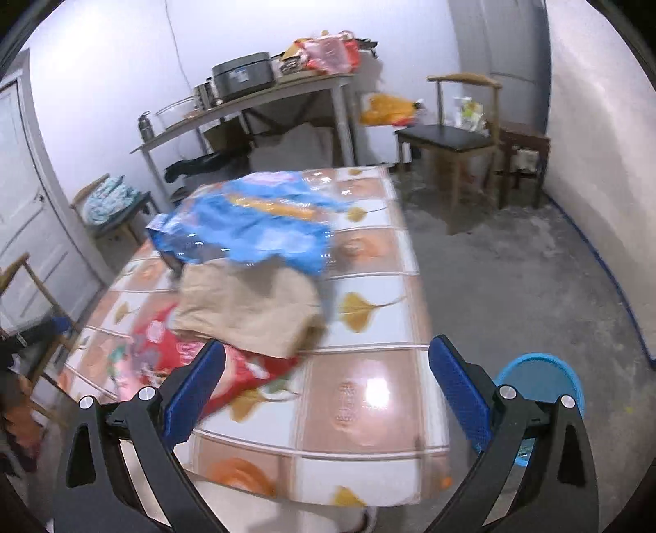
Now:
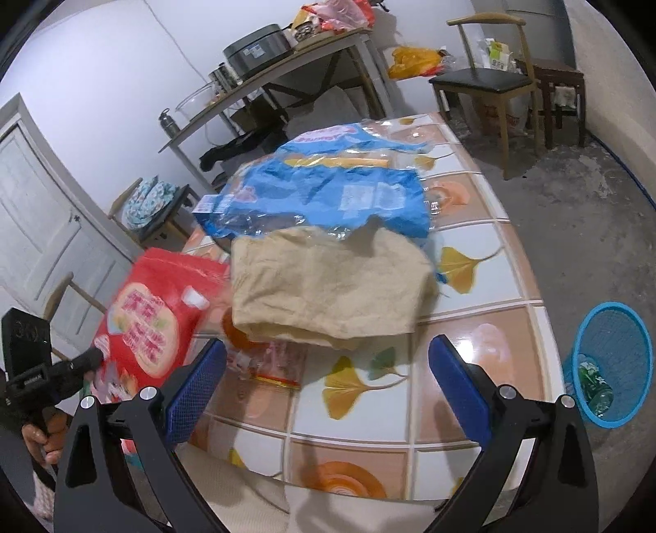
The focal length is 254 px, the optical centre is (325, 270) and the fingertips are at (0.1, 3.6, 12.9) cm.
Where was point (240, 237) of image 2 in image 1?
[186, 263]
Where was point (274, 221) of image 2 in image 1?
[208, 249]
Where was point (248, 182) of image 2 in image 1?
[195, 208]
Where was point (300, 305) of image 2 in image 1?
[218, 320]
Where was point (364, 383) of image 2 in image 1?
[263, 395]
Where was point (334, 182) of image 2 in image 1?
[260, 225]
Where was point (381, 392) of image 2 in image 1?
[275, 404]
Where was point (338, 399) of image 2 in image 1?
[241, 406]
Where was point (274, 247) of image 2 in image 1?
[208, 274]
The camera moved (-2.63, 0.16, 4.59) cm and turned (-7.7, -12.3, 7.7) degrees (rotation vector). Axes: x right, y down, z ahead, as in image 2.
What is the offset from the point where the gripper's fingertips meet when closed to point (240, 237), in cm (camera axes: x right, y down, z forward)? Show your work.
Match in image 1: (186, 263)
Lens distortion: too large to triangulate
Depth by eye ≈ 23.4 cm
Right of the camera ≈ -8.2 cm
Down from the camera ≈ -3.2 cm
From the fingertips = (right, down, depth) − fingertips = (-8.2, -3.2, 23.4) − (0.1, 3.6, 12.9) = (-8.3, -6.8, 10.5) cm
Is that point where the fingertips would close? no
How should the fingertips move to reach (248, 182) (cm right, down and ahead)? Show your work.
Match in image 1: (195, 208)
Lens distortion: too large to triangulate
Depth by eye ≈ 25.1 cm
Right of the camera ≈ -8.2 cm
Down from the camera ≈ -9.4 cm
From the fingertips = (right, down, depth) − fingertips = (-8.2, -9.4, 25.1) − (0.1, 3.6, 12.9) = (-8.3, -13.0, 12.2) cm
Is that point where the fingertips would close? no
